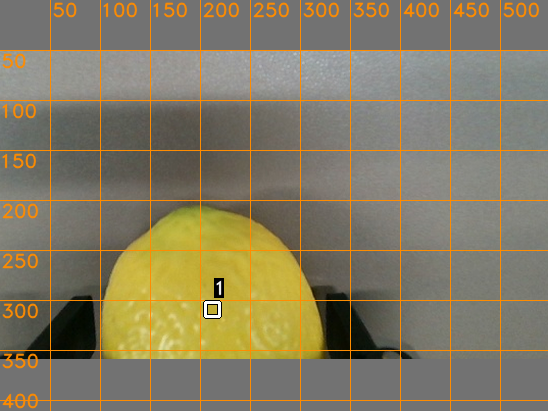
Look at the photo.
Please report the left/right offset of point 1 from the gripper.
right: 0.4 centimeters
